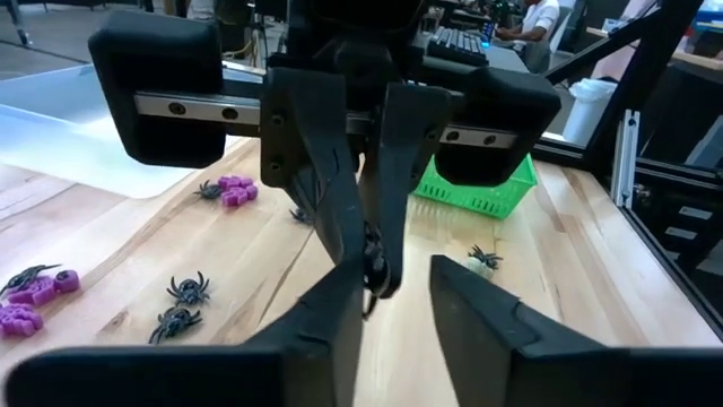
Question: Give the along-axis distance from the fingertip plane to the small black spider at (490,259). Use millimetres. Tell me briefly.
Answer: About 209 mm along the axis.

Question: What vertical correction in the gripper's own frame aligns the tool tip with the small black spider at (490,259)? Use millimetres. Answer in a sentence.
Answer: Go 108 mm down.

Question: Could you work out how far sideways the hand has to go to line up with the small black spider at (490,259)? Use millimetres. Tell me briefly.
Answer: Just about 107 mm to the right.

